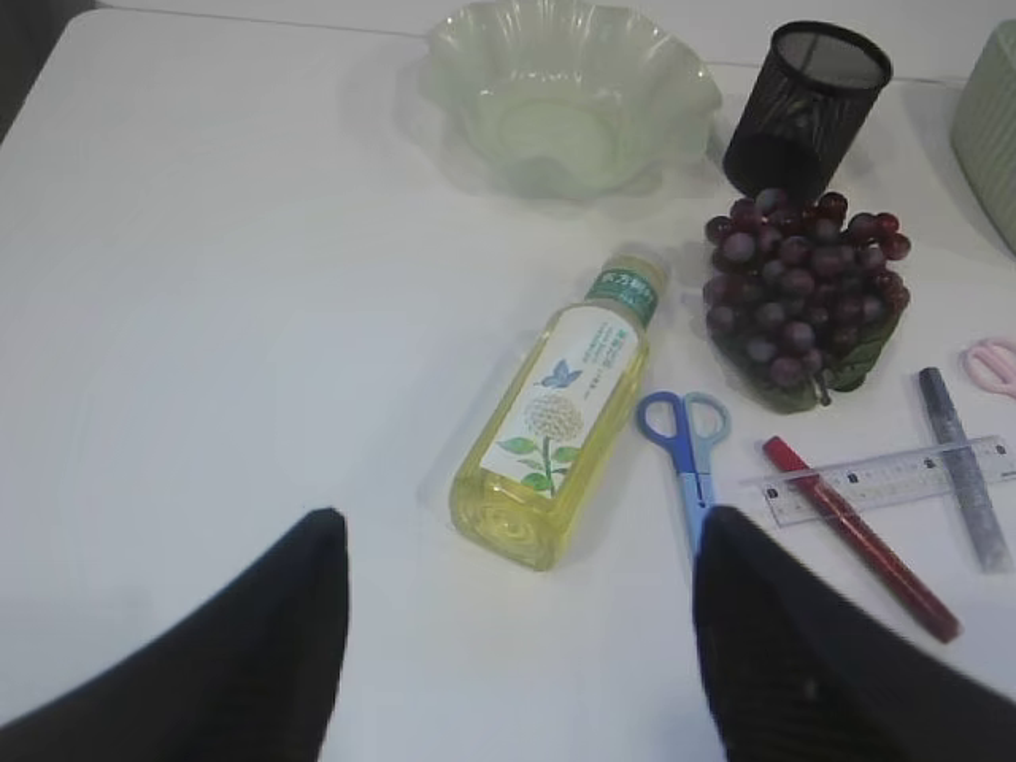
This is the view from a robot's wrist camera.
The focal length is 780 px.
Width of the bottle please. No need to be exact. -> Measured across, the bottle comes to 59 millimeters.
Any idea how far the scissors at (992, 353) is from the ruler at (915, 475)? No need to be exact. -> The ruler at (915, 475) lies at a distance from the scissors at (992, 353) of about 134 millimeters.
